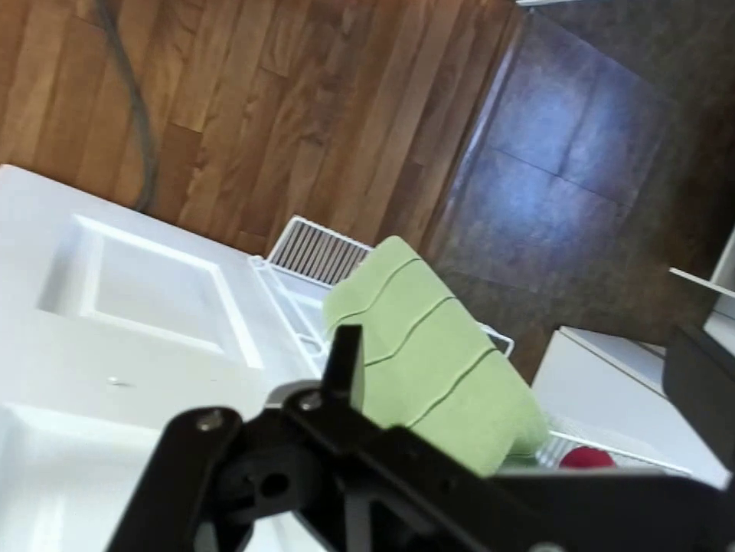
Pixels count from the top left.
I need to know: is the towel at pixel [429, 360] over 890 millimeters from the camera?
no

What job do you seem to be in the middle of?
Handling a towel at a cabinet door rack

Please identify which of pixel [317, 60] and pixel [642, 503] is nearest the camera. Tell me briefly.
That would be pixel [642, 503].

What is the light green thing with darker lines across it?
It looks like a cloth towel.

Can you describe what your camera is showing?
Looking down past a black gripper, I see a light green cloth on a white wire rack by a white panelled door, with wooden planks and dark tiles on the floor beyond.

